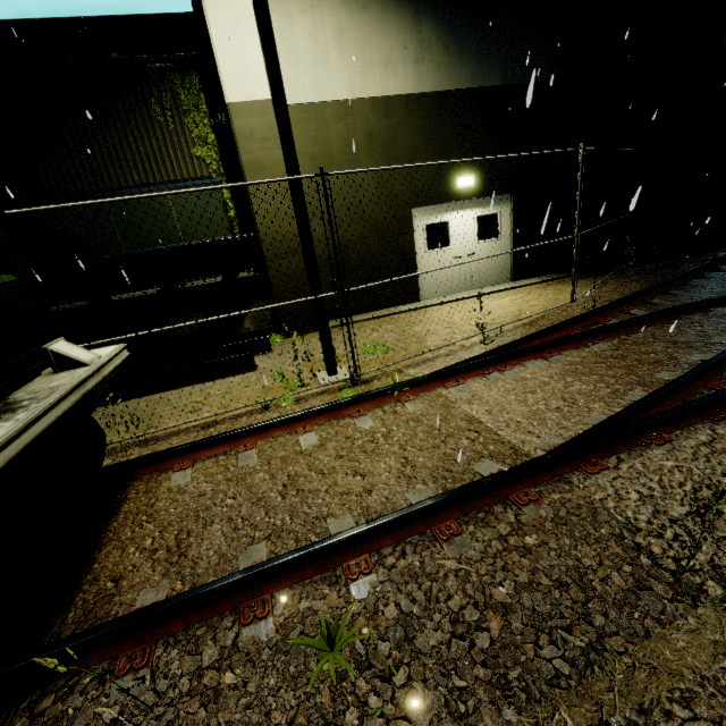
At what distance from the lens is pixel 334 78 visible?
815cm

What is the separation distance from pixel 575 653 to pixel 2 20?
22084mm

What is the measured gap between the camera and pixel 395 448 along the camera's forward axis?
387cm

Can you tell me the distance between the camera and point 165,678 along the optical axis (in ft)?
6.89

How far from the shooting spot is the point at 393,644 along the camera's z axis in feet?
7.02

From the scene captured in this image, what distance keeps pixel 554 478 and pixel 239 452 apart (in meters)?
3.22

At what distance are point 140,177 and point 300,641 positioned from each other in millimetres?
10862

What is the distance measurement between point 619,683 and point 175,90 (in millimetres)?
12310

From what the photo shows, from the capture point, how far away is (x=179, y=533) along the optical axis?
10.5 ft

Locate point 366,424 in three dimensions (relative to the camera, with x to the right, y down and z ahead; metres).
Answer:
(0.05, 0.75, 4.39)

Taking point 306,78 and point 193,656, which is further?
point 306,78

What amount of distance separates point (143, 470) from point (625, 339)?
6.85m

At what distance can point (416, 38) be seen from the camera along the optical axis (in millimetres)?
8320

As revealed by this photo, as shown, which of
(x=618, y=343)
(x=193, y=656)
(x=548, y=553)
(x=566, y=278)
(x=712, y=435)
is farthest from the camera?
(x=566, y=278)

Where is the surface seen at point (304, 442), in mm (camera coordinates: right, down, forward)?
(-678, 929, 4215)

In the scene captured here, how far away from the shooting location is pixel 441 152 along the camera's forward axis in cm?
926

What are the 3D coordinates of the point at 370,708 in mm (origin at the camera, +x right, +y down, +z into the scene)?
(39, 1805, 1896)

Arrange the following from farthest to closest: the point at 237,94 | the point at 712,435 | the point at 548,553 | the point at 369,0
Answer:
the point at 369,0 > the point at 237,94 > the point at 712,435 > the point at 548,553

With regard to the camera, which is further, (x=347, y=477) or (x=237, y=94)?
(x=237, y=94)

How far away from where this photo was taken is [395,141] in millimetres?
8891

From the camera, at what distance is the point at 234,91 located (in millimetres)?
7348

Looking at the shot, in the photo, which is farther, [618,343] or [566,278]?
[566,278]

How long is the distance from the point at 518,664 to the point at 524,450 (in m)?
1.86
